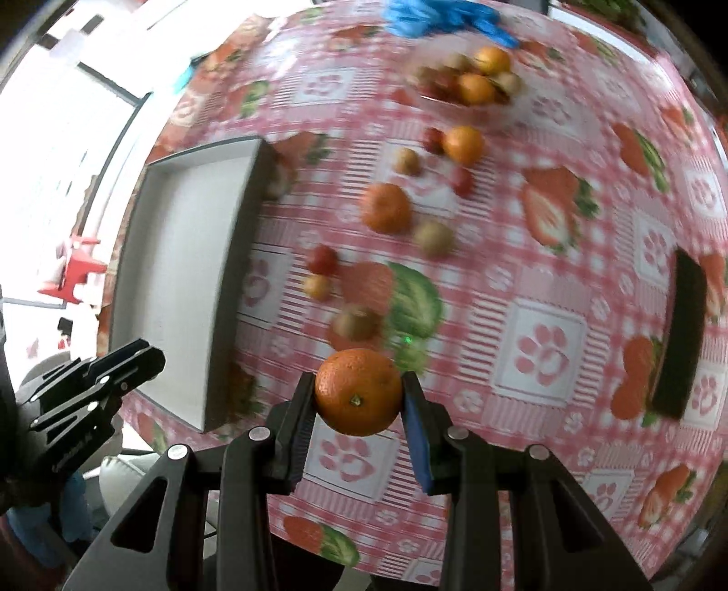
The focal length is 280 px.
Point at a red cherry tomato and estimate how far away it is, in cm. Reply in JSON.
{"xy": [322, 261], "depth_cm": 21.6}
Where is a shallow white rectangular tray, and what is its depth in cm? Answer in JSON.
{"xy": [183, 261], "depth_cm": 27.6}
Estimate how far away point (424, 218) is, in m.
0.214
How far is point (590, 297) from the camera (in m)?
0.171
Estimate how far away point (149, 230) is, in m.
0.302
